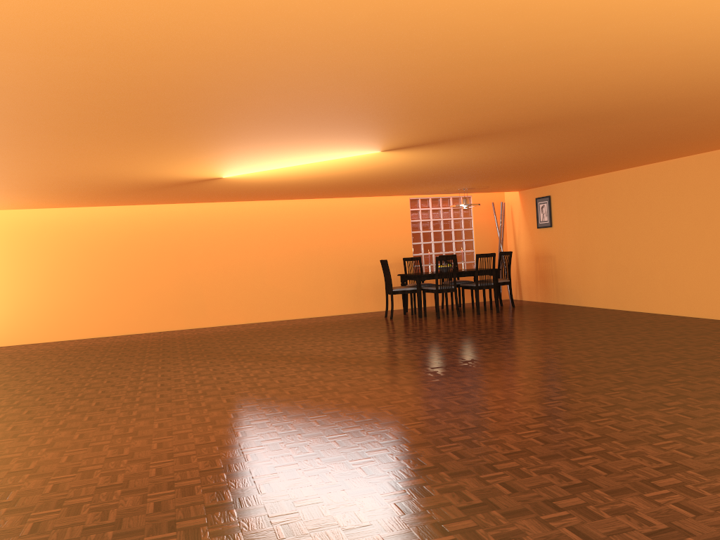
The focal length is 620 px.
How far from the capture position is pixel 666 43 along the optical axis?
8.62 feet

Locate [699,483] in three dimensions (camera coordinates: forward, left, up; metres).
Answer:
(2.27, -1.24, -0.78)

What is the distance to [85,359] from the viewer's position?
21.0 feet

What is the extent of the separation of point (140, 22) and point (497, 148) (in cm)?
367

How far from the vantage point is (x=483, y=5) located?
2086mm

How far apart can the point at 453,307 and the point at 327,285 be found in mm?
1934

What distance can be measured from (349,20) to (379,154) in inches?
118

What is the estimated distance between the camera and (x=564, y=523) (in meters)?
2.01

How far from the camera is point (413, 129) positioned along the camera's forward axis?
4.15 meters

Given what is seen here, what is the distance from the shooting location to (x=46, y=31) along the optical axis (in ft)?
6.81

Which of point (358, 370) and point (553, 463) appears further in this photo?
point (358, 370)

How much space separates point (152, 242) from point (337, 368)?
461cm

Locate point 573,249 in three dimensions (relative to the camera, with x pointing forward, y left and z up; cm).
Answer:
(856, -293, 27)

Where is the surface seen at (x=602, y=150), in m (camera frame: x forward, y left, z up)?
(5.77, -2.24, 1.10)

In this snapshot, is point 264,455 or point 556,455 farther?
point 264,455

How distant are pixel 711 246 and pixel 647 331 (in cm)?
131

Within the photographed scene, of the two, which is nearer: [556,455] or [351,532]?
[351,532]

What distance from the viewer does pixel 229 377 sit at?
16.0ft

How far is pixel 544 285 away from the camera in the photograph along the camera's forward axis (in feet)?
30.4

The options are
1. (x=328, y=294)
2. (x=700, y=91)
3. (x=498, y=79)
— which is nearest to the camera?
(x=498, y=79)

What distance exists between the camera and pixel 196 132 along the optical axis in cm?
382

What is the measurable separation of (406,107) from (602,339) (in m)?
3.24

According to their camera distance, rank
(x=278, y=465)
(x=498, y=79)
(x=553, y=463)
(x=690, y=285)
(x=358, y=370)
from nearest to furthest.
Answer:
(x=553, y=463)
(x=278, y=465)
(x=498, y=79)
(x=358, y=370)
(x=690, y=285)
